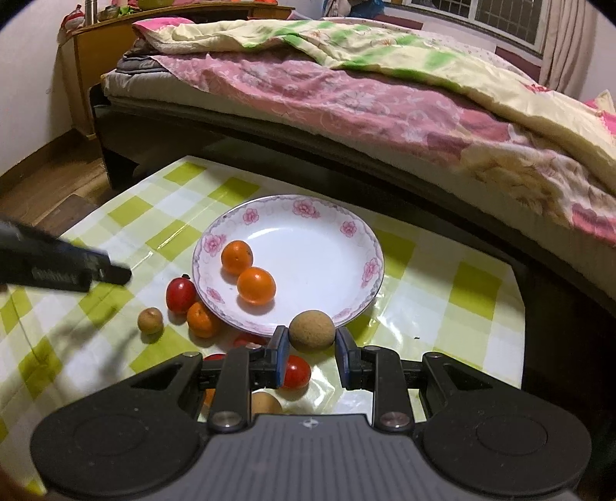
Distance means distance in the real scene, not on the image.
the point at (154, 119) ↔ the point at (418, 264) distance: 57.5 centimetres
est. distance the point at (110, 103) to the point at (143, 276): 73.1 centimetres
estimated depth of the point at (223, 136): 40.8 centimetres
